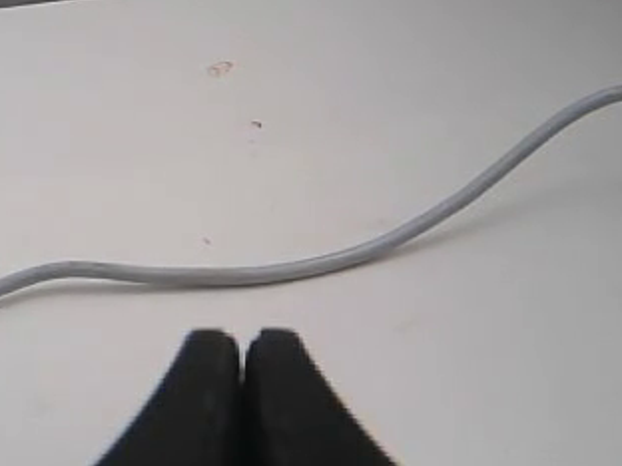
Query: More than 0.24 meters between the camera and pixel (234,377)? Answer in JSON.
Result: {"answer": false}
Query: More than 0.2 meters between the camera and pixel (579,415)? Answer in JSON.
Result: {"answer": true}
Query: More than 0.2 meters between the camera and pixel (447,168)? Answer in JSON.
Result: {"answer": true}
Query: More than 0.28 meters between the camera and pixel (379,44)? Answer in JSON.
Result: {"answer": true}
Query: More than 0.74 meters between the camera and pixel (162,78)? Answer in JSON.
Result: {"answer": false}
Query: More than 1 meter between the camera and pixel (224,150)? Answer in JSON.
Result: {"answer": false}
